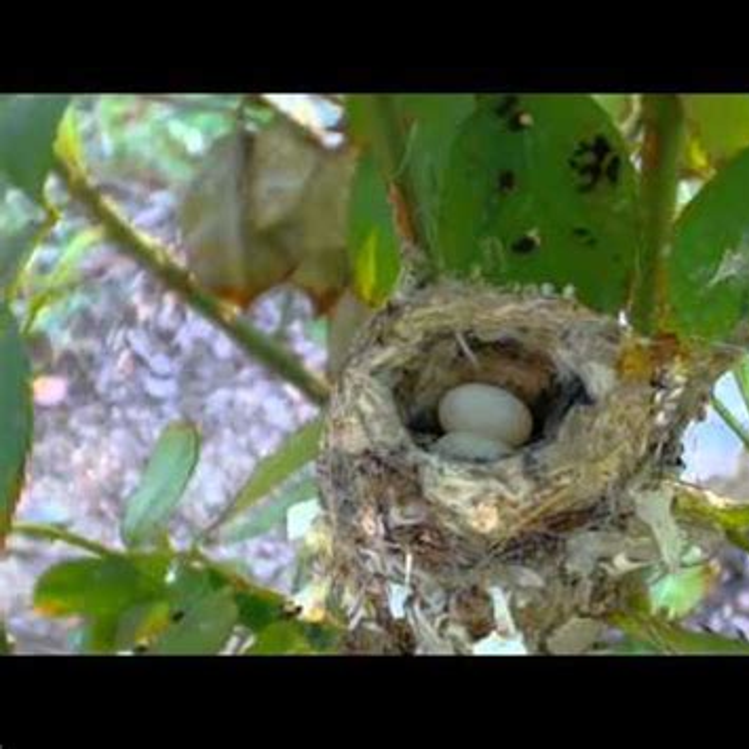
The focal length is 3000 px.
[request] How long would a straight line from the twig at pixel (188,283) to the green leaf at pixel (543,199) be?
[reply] 10.9cm
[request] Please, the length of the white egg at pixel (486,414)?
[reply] 1.4cm
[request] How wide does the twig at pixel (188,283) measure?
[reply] 0.4cm
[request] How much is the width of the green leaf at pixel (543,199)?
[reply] 2.8cm
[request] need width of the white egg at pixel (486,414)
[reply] 0.8cm
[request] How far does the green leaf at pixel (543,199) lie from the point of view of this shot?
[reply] 38.4cm
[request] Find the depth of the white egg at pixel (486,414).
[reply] 46.0cm
